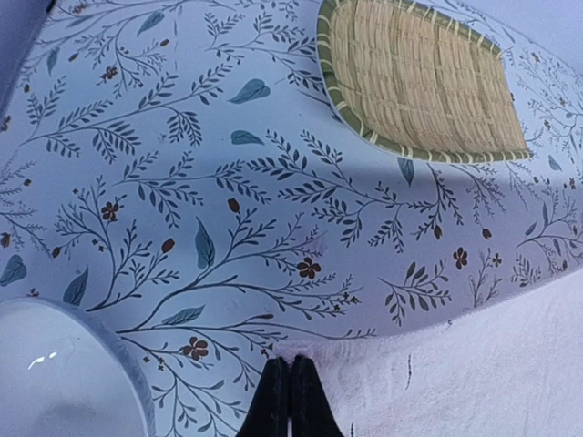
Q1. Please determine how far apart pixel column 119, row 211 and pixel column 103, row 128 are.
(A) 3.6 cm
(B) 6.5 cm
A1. B

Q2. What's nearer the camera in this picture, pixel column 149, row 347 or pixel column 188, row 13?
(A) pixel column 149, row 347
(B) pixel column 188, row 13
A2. A

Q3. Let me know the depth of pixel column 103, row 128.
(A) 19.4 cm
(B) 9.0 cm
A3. A

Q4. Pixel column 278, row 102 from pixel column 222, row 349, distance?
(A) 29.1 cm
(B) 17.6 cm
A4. B

